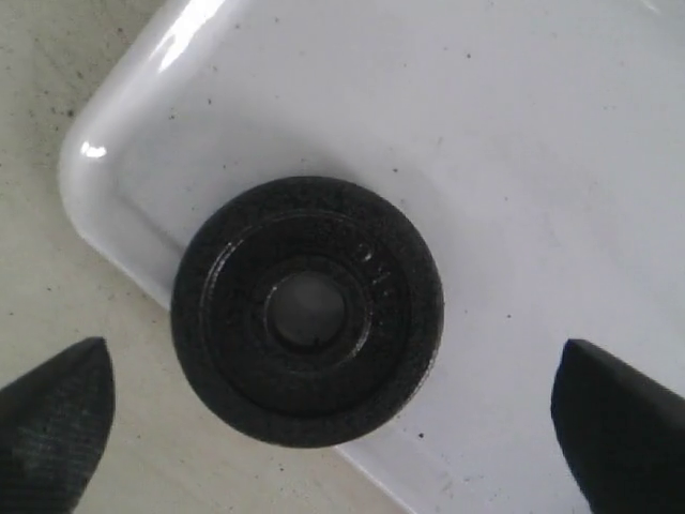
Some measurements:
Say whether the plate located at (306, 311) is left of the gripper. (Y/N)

Y.

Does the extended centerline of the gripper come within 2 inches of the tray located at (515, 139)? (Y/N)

N.

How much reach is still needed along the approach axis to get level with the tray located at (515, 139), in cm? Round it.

9

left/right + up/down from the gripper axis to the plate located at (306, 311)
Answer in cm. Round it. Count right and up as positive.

-1, -2

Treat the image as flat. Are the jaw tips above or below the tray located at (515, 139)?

Below.

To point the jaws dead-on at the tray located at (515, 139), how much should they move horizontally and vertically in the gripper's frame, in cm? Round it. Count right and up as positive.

6, 4

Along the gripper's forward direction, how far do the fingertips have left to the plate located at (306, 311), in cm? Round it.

7

